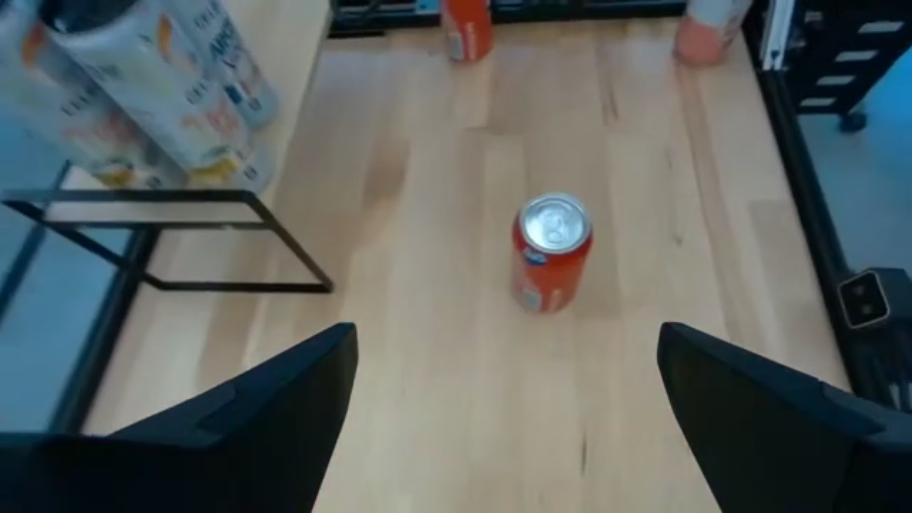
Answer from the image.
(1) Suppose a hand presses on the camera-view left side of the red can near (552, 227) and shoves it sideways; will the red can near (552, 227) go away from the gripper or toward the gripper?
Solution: away from the gripper
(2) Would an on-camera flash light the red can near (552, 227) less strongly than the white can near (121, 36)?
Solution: yes
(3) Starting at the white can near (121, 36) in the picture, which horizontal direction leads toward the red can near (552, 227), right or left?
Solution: right
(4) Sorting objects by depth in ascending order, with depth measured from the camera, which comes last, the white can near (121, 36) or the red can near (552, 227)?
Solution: the red can
